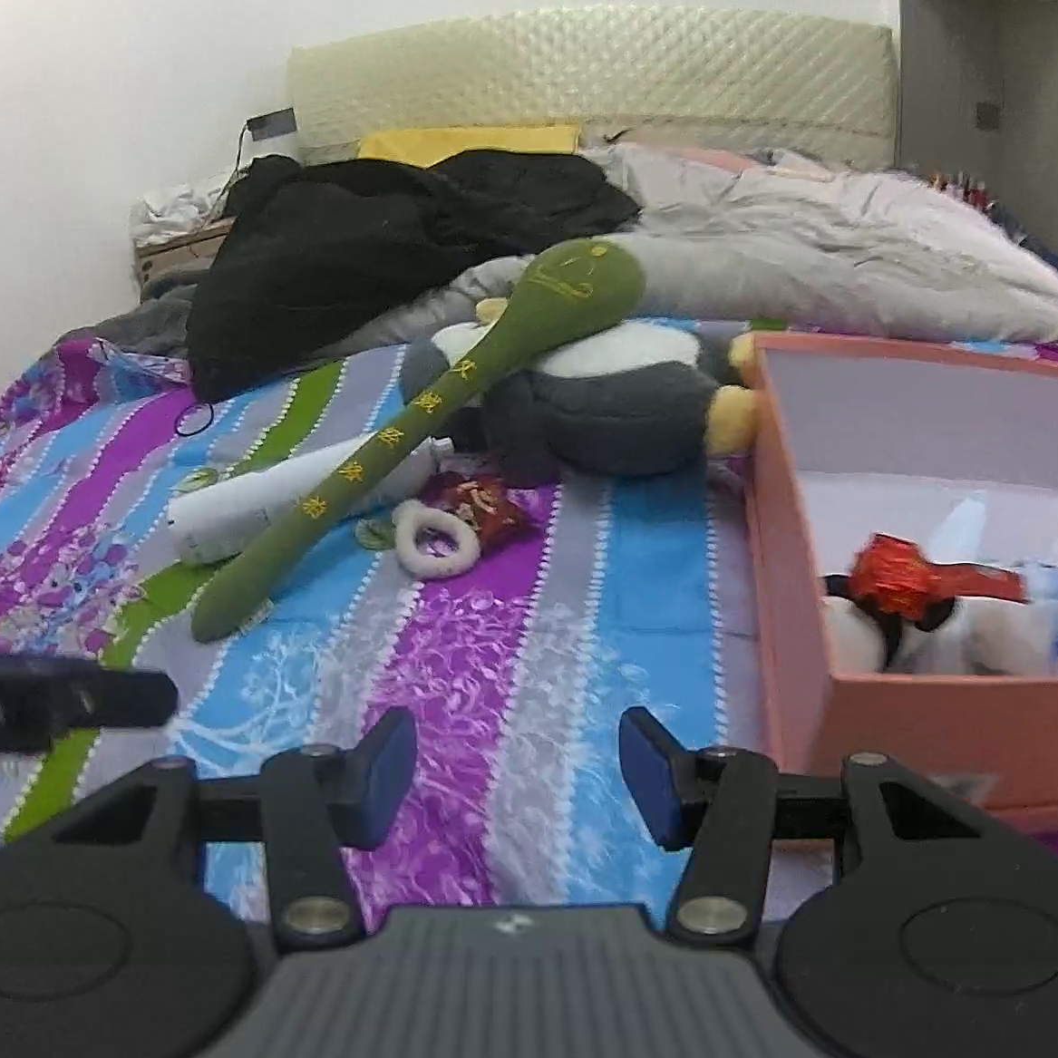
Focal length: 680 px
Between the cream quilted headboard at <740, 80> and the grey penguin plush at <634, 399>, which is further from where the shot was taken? The cream quilted headboard.
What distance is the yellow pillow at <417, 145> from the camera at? The yellow pillow at <417, 145> sits about 163.0 cm away.
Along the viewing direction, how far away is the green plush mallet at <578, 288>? Close to 49.1 cm.
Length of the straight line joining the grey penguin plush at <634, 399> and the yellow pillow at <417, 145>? It comes to 163.3 cm.
